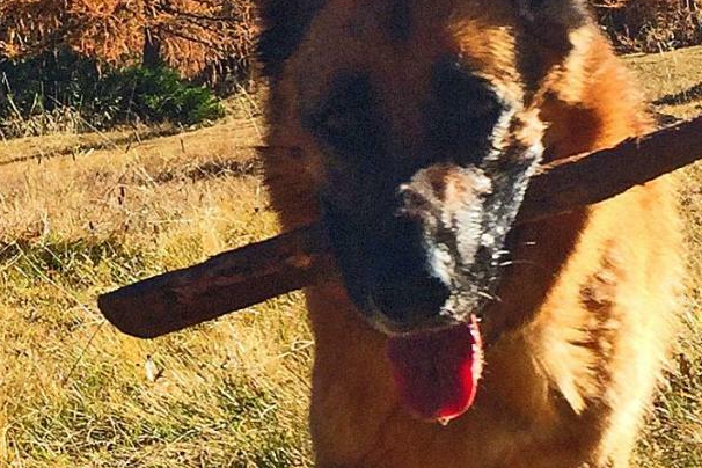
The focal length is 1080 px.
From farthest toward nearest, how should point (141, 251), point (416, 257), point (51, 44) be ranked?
point (51, 44)
point (141, 251)
point (416, 257)

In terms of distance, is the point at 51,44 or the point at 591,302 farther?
the point at 51,44

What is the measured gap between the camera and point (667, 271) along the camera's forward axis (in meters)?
3.10

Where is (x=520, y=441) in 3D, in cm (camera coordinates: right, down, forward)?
(37, 45, 243)

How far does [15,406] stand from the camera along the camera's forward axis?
161 inches

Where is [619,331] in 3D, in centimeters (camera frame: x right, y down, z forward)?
(65, 23, 264)

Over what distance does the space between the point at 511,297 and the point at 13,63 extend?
84.7 ft

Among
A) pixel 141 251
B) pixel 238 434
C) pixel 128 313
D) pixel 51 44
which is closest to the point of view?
pixel 128 313

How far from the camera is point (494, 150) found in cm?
230

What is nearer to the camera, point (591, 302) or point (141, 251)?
point (591, 302)

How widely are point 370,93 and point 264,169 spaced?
19.7 inches

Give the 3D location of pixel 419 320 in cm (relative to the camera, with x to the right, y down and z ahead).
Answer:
(12, 15, 197)

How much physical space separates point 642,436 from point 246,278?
5.43 ft

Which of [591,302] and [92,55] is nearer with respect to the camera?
[591,302]

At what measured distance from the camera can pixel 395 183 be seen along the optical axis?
2170mm

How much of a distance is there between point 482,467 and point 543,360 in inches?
10.6

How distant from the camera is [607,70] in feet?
8.96

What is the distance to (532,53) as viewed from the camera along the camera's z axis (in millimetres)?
2523

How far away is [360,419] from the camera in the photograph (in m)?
2.43

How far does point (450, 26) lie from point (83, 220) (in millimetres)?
5376

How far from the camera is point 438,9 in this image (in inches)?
96.3

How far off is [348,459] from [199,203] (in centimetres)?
582

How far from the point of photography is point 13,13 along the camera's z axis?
59.0 feet
